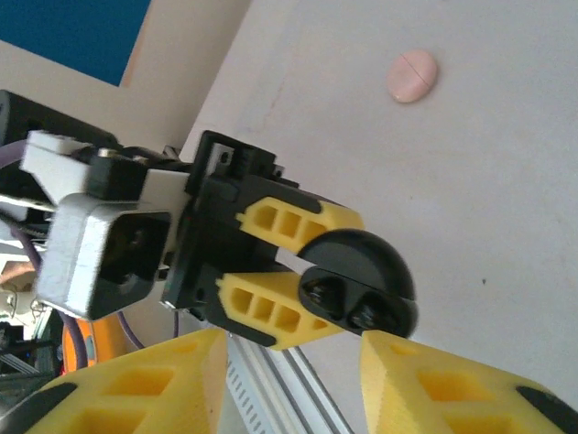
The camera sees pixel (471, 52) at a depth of 0.317 m.
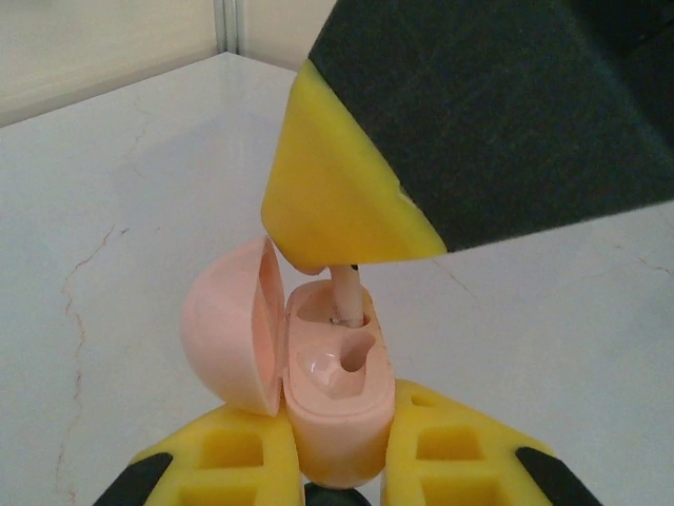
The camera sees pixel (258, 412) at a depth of 0.071 m.
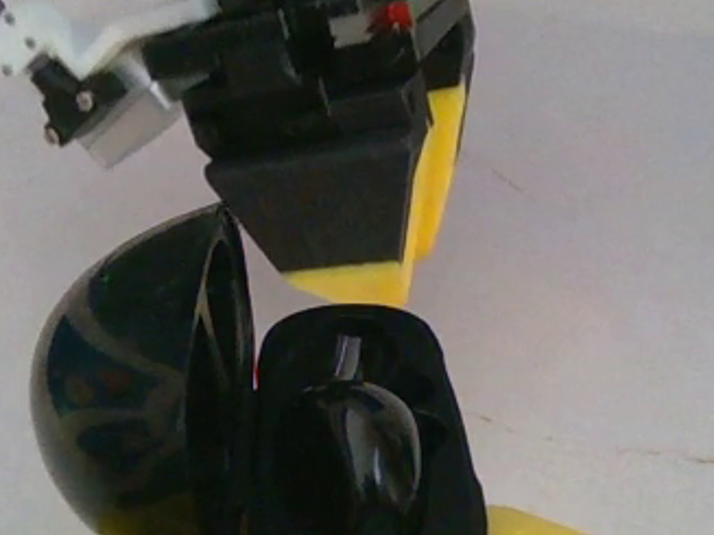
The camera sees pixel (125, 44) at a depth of 0.246 m.
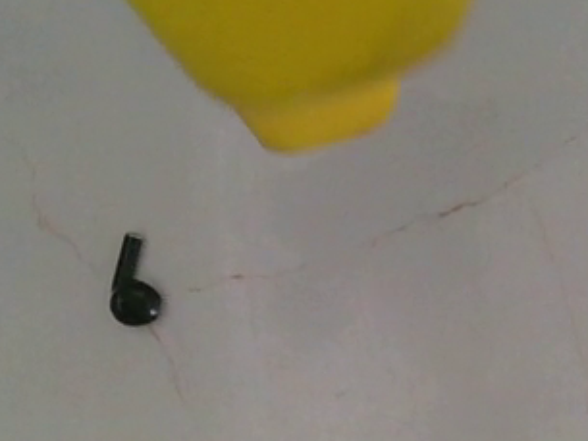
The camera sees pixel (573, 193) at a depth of 0.241 m.
